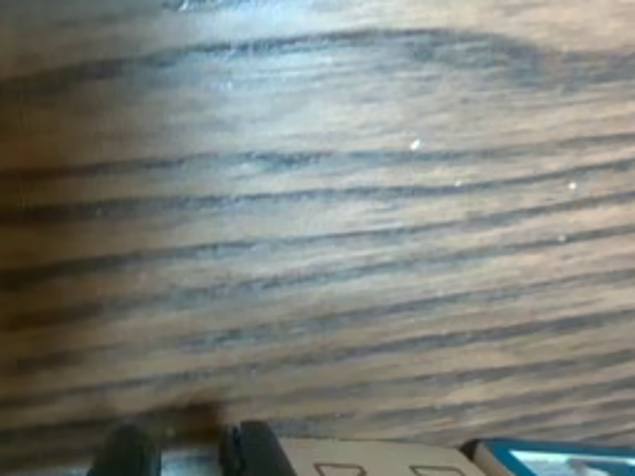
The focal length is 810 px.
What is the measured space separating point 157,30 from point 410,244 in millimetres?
43

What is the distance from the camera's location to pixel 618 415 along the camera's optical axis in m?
0.125

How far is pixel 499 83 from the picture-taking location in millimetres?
108

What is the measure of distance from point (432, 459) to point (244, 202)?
0.140 ft

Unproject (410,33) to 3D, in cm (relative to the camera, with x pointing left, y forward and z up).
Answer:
(-1.1, 10.3, 2.6)

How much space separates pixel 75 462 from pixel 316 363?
34 millimetres

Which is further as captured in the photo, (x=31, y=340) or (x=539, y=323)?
(x=539, y=323)

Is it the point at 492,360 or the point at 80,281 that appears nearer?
the point at 80,281

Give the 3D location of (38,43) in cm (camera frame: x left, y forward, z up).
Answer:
(3.2, 8.9, 2.3)

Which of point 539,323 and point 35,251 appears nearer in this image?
point 35,251

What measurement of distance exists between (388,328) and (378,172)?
2.1cm

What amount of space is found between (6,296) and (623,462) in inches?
3.41

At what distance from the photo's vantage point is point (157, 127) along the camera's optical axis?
3.75 inches

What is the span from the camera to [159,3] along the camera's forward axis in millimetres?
92

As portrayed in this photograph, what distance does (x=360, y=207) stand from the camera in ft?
0.347

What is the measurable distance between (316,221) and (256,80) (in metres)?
0.020

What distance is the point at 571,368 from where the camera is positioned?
0.397 feet

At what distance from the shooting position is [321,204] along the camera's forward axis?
10.4cm

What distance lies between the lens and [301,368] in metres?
0.108

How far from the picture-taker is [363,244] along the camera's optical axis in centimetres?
10.7

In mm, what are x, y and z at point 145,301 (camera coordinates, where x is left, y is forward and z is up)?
(22, 100, -8)
